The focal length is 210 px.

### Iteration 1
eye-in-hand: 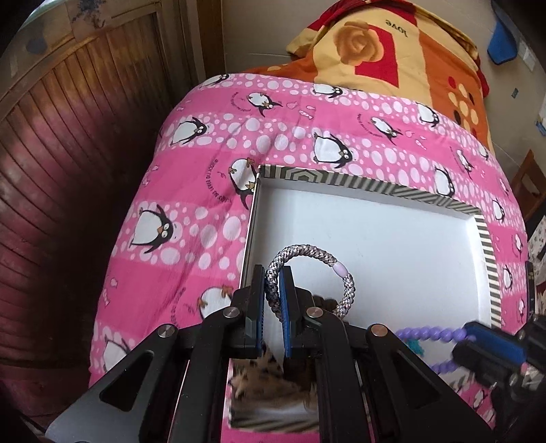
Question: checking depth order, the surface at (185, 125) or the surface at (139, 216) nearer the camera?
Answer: The surface at (139, 216).

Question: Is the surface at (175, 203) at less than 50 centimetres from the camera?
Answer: Yes.

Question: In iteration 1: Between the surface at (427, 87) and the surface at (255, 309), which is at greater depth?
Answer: The surface at (427, 87).


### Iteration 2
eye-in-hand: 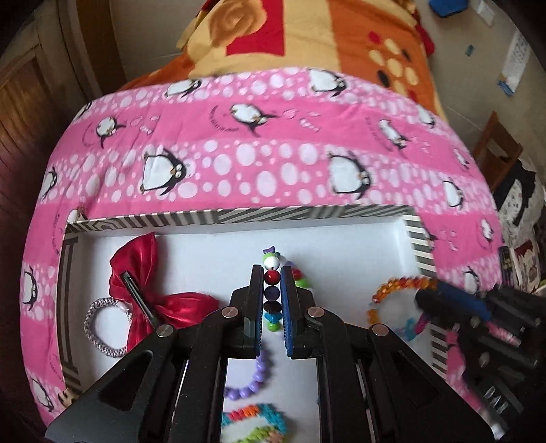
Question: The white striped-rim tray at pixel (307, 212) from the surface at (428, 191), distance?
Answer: 19.5 centimetres.

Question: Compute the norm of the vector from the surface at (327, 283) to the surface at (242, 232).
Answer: 8.3 centimetres.

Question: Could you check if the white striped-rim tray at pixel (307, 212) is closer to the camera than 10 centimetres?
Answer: No.

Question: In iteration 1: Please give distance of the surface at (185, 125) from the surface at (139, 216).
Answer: 13.6 centimetres.

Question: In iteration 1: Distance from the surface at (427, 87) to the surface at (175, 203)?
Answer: 49.5 centimetres.

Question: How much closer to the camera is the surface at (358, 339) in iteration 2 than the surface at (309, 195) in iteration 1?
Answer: 15.1 centimetres.

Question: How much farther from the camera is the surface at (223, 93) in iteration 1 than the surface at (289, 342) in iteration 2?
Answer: 20.3 centimetres.

